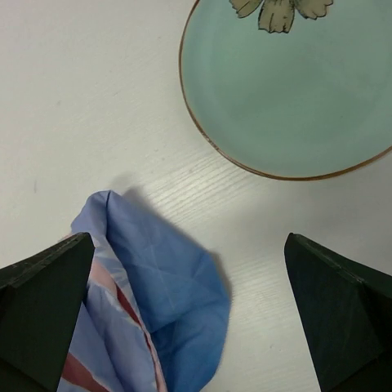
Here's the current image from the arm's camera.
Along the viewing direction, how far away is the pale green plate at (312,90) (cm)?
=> 26.3 centimetres
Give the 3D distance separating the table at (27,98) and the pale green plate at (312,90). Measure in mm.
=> 292 millimetres
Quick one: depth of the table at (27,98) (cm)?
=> 34.4 centimetres
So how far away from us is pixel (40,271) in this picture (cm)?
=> 9.7 centimetres
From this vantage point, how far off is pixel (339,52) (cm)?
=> 25.6 centimetres
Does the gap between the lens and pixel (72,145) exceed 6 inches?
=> Yes
